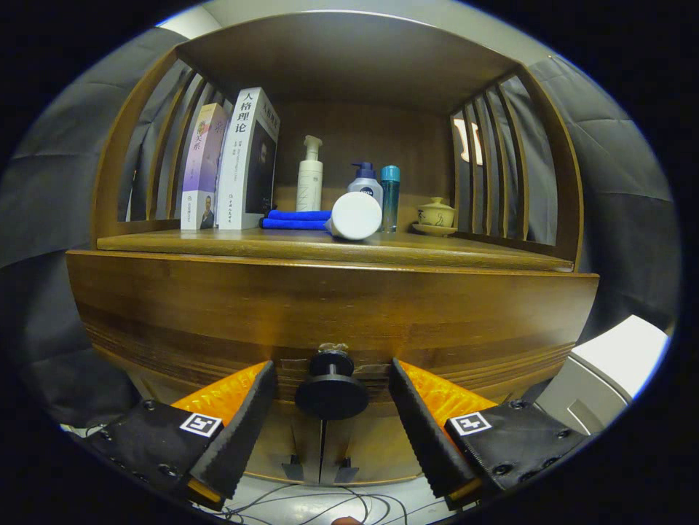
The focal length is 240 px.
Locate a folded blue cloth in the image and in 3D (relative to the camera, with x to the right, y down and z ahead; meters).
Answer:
(298, 216), at (-0.074, -0.078, 0.337)

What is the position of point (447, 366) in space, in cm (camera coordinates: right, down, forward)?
(7.3, 8.5, 14.8)

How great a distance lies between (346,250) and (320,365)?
3.10 inches

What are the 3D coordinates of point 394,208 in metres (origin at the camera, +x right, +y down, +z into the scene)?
(0.080, -0.111, 0.411)

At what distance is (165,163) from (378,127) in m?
0.45

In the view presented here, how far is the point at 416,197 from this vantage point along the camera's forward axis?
1.634 feet

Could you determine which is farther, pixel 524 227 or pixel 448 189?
pixel 448 189

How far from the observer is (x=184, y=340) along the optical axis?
0.13m

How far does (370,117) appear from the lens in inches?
18.10

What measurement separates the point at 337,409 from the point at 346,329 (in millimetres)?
55

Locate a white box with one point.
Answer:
(607, 372)

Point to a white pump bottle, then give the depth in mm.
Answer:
[309, 175], 382 mm

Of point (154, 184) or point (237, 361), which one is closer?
point (237, 361)

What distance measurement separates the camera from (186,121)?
255 millimetres

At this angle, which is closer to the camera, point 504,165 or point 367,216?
point 367,216

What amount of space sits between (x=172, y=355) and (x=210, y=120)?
0.36m

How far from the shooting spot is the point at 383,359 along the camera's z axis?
5.56 inches

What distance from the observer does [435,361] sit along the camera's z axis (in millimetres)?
146

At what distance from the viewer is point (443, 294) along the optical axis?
5.30 inches

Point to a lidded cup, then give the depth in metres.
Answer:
(436, 214), 0.399 metres

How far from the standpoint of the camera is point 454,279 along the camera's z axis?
0.13 metres

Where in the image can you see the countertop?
[469,254]
